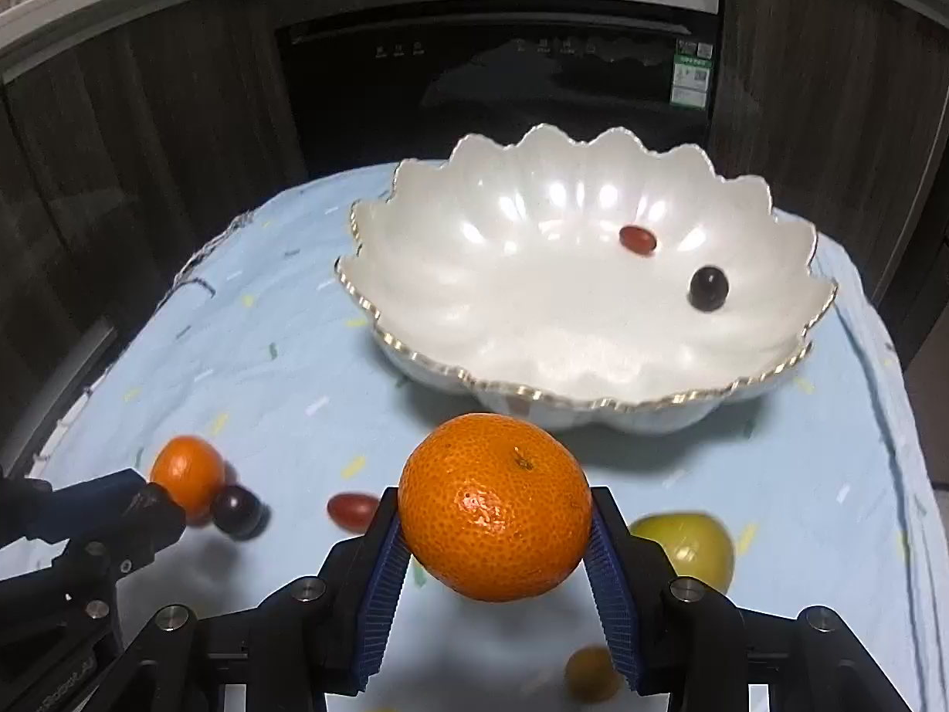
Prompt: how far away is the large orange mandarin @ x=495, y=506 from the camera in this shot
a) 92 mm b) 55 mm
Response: a) 92 mm

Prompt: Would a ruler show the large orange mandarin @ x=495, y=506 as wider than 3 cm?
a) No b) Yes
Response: b) Yes

